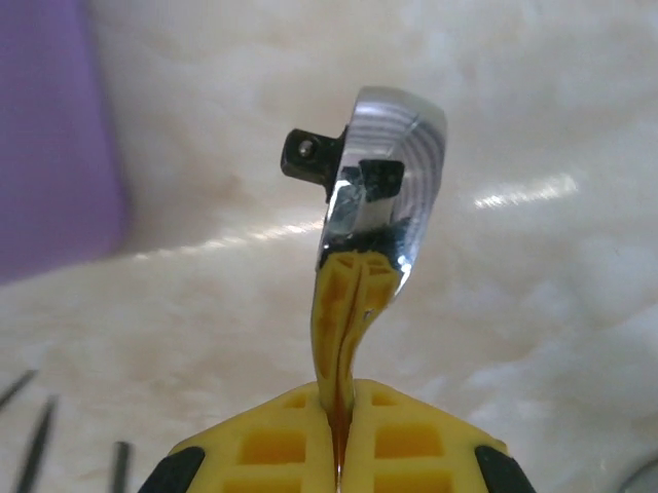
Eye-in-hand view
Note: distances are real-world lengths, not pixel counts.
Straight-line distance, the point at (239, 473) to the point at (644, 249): 14 cm.
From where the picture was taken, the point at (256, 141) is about 14 cm away.
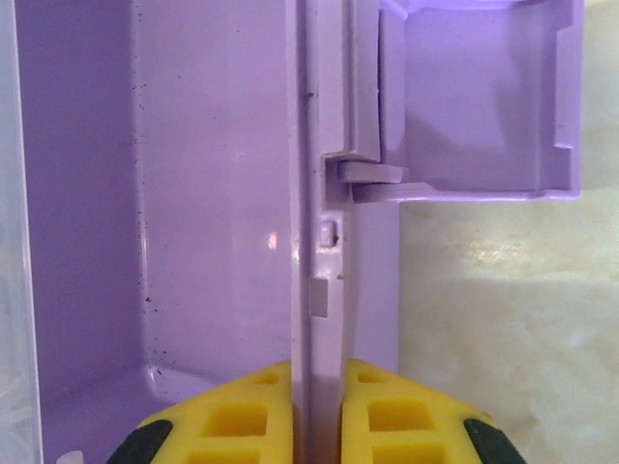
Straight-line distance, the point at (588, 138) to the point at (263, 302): 13 cm.
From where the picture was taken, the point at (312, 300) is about 7 cm away.
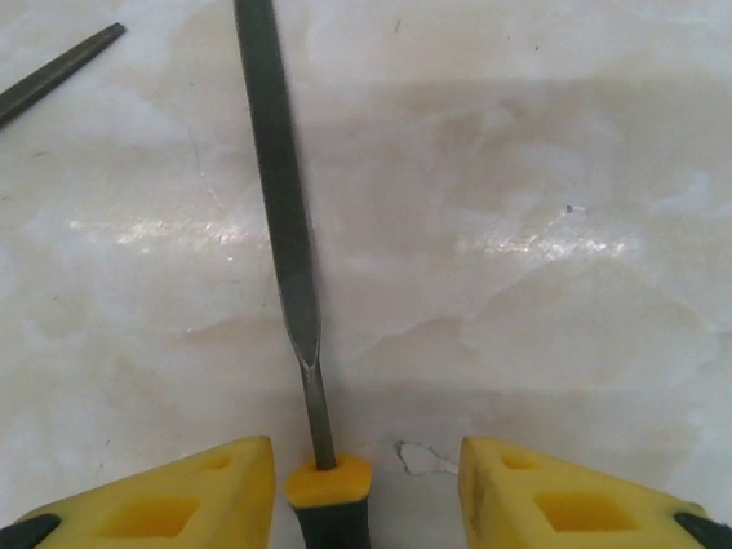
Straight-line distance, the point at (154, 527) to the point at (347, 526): 4 cm.
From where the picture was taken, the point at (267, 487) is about 9 cm away.
